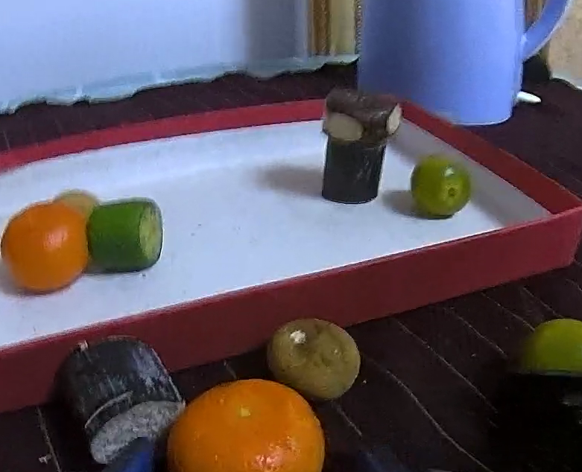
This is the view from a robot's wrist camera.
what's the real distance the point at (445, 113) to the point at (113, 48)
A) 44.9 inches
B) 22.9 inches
B)
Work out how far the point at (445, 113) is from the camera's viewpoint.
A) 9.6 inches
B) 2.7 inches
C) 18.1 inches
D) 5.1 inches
C)
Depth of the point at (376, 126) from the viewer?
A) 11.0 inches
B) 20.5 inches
A)
